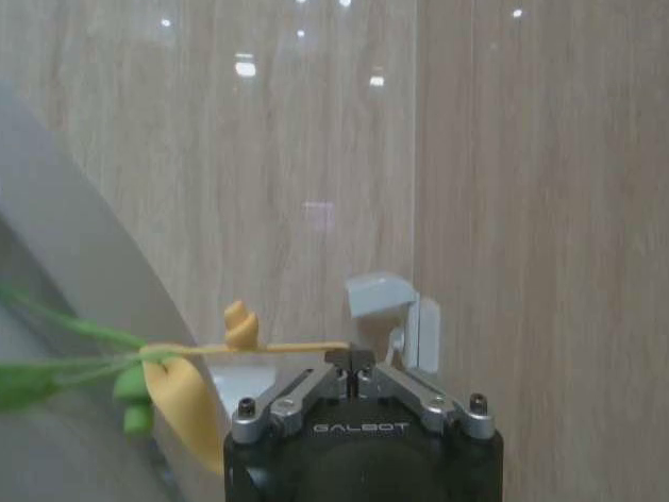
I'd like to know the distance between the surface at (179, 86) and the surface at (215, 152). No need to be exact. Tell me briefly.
roughly 0.12 m
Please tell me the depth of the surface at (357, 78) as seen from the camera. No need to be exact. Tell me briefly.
Around 0.68 m.
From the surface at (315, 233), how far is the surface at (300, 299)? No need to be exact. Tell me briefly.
Estimated: 0.10 m.
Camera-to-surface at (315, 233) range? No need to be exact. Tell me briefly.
Depth: 0.67 m.
